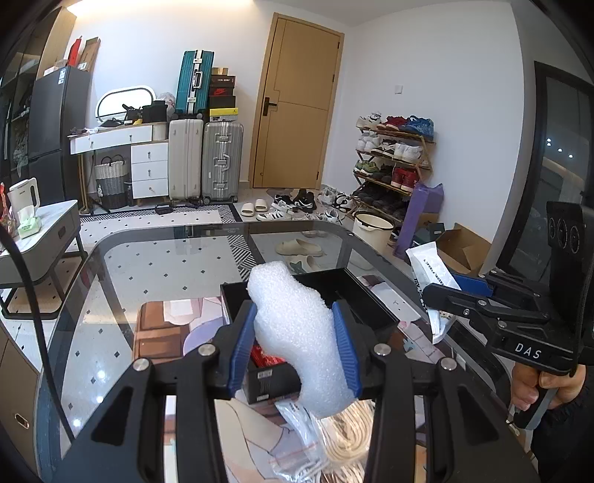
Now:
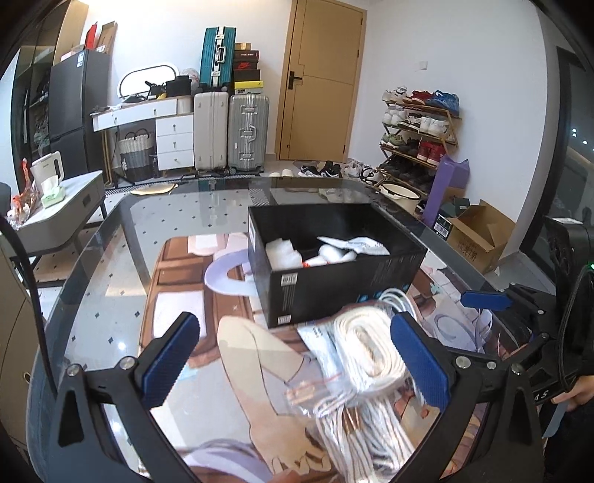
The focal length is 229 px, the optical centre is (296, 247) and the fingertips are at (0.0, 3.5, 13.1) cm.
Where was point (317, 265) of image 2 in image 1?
[291, 360]
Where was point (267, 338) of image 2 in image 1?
[248, 413]
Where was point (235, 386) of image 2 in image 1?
[225, 457]
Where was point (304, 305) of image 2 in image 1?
[280, 386]
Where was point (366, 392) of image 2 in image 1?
[340, 461]
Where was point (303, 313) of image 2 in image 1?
[279, 390]
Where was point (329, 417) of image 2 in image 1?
[308, 480]
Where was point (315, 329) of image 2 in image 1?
[292, 404]
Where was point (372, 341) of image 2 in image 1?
[346, 425]
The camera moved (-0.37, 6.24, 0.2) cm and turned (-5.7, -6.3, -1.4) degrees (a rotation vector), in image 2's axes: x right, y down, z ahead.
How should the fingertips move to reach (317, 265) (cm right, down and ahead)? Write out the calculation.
Same point in image 1: (291, 360)
Lens distortion: too large to triangulate
Depth by eye ≈ 18.1 cm
Right of the camera = (x - centre x) · depth / focal length = (317 - 296) · 18.1 / 229 = 1.7 cm
Down from the camera = (y - centre y) · depth / focal length = (265 - 247) · 18.1 / 229 = 1.4 cm
From the fingertips = (right, down, depth) - fingertips = (1.7, 1.4, 18.1) - (0.0, 3.5, 13.1) = (1.7, -2.1, 5.0) cm
Is that point where the fingertips would close? no
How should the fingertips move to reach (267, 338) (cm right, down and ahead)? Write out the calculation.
Same point in image 1: (248, 413)
Lens distortion: too large to triangulate
Depth by eye ≈ 20.0 cm
Right of the camera ≈ -2.7 cm
Down from the camera ≈ 8.5 cm
From the fingertips = (right, down, depth) - fingertips = (-2.7, 8.5, 20.0) - (0.0, 3.5, 13.1) = (-2.7, 5.0, 6.9) cm
Is that point where the fingertips would close? no
